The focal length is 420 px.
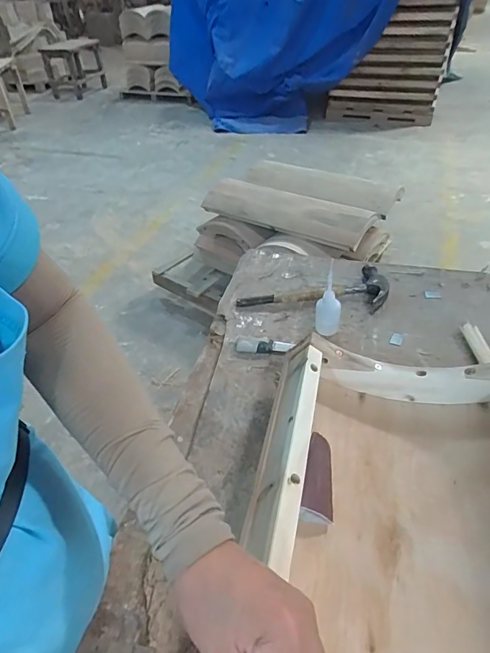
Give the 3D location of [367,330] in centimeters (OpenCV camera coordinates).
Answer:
(17.9, 0.6, 61.3)

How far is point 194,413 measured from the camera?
20.60 inches

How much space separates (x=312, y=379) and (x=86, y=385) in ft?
0.772

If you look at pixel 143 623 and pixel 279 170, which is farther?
pixel 279 170

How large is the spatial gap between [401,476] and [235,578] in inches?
9.83

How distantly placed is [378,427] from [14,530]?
0.364 m

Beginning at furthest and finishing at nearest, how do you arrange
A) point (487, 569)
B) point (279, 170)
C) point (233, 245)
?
point (279, 170), point (233, 245), point (487, 569)

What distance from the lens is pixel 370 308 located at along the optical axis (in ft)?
2.113

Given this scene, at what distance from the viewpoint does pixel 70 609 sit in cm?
27.7

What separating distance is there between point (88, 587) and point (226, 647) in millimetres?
118

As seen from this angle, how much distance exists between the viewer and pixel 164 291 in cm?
205.7

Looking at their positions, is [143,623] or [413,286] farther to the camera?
[413,286]

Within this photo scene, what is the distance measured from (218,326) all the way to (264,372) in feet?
0.365

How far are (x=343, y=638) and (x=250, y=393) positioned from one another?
0.269 meters

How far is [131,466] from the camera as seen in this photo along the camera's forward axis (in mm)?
288

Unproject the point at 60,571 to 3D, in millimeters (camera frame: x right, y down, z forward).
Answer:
(-122, 162, 278)

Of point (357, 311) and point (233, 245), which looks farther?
point (233, 245)

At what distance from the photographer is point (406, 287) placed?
0.685 m

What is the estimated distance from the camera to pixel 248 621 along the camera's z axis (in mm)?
230

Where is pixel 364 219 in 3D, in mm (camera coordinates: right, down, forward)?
(467, -419, 1645)

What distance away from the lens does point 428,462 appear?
440mm

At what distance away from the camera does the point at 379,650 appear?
0.329 metres

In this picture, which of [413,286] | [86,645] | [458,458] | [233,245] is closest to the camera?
[86,645]
